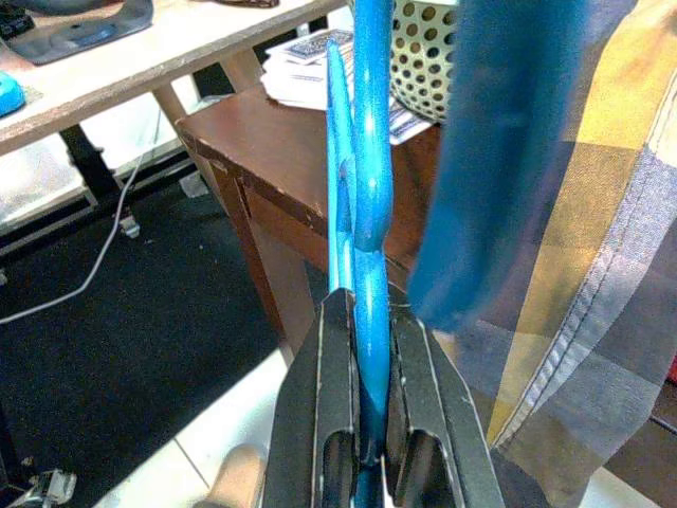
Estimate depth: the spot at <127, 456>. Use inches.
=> 36 inches.
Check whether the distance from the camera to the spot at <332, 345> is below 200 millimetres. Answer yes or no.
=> Yes.
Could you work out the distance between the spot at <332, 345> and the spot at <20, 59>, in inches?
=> 23 inches.
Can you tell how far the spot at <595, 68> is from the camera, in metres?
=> 0.14 metres.
